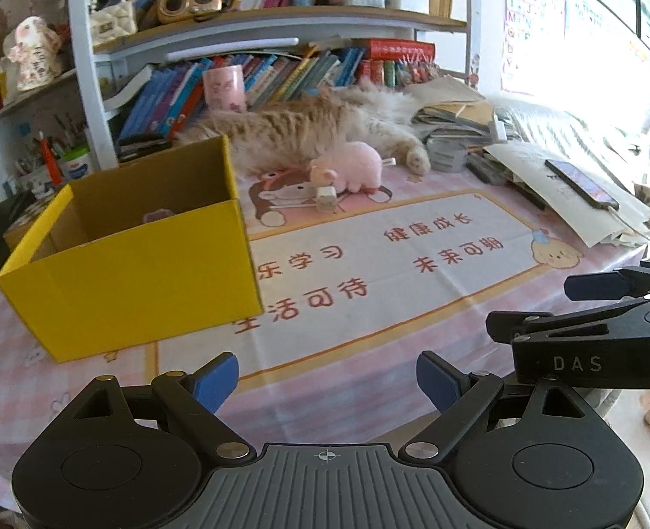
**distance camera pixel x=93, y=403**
The depth is 7.0 cm.

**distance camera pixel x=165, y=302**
The depth is 24.4 cm.

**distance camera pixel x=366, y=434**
The depth is 29.7 cm.

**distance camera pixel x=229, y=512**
The depth is 4.1 cm.

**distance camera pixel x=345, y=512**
The depth is 4.2 cm.

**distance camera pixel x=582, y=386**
The depth is 7.7 cm.

